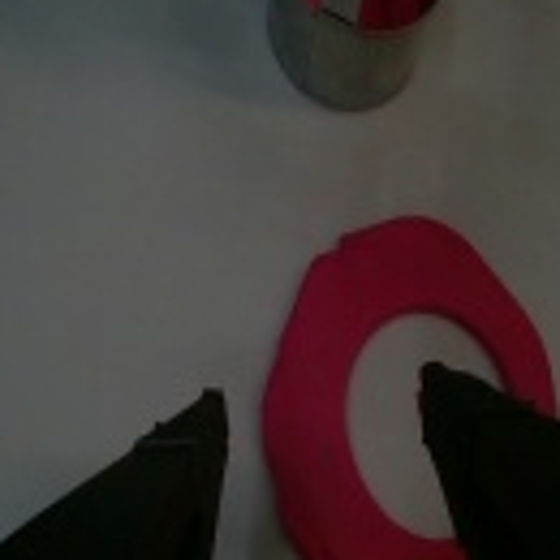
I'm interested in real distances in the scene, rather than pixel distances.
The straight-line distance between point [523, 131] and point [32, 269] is 0.164m.
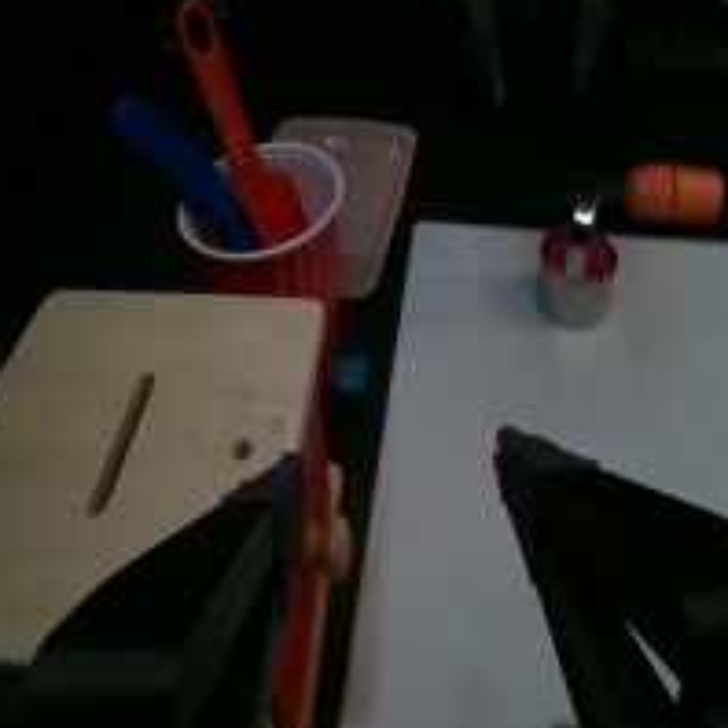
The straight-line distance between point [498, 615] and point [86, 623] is 0.239m.
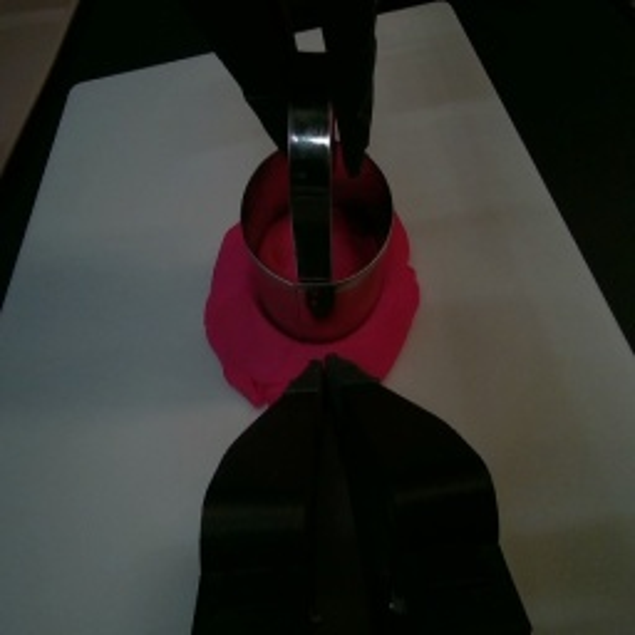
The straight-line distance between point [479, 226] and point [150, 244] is 0.144m.
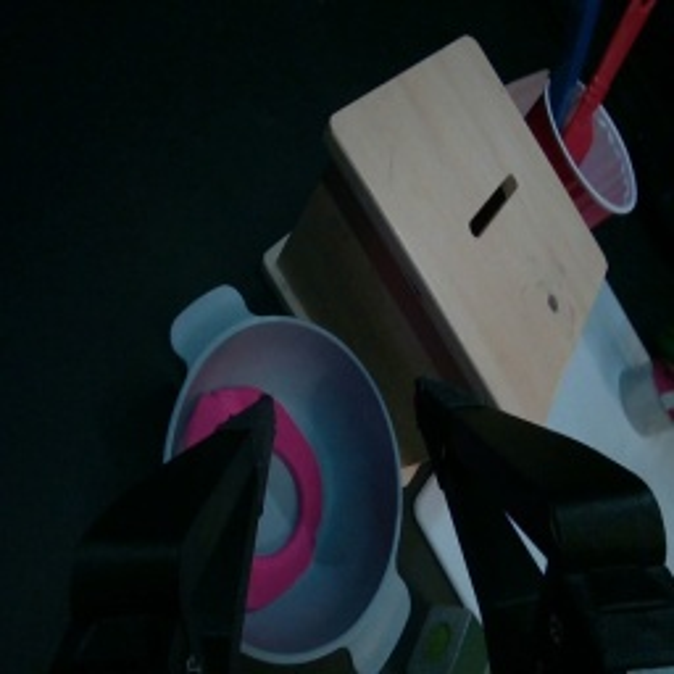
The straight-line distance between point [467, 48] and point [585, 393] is 0.264m.
